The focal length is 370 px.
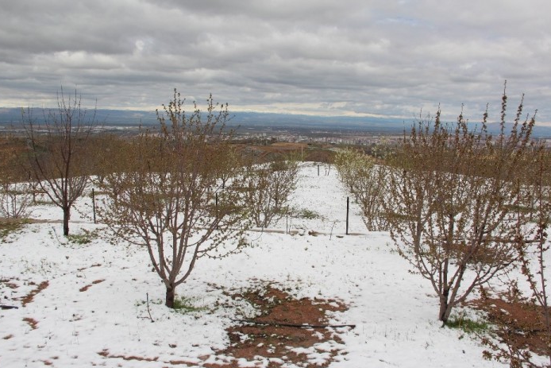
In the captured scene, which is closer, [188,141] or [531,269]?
[188,141]

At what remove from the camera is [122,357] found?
6.45 m

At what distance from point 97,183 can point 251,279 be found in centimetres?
483

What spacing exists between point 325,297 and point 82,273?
6.89 metres

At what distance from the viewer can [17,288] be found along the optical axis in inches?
368

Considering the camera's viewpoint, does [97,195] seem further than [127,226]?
Yes

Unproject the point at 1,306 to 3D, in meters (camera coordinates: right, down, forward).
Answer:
(-6.15, 2.74, 8.19)

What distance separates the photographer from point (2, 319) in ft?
24.9

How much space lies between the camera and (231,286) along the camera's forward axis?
9930mm

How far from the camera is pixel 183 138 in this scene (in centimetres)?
778

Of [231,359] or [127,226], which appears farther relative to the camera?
[127,226]

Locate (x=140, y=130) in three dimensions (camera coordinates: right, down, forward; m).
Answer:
(-2.99, -1.17, 8.08)

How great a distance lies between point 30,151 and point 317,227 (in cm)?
1357

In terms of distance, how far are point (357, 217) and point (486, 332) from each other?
50.9 ft

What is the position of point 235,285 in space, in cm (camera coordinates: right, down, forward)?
(-110, 278, 999)

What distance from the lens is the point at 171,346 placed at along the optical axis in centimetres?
692

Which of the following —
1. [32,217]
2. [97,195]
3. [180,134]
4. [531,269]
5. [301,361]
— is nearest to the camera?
[301,361]

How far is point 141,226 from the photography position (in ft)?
24.9

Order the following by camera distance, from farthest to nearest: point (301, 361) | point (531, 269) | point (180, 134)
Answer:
1. point (531, 269)
2. point (180, 134)
3. point (301, 361)

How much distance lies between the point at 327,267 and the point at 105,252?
7.36 metres

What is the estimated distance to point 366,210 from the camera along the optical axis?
1838 cm

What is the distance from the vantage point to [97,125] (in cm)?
1432

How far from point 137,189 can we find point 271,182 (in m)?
11.5
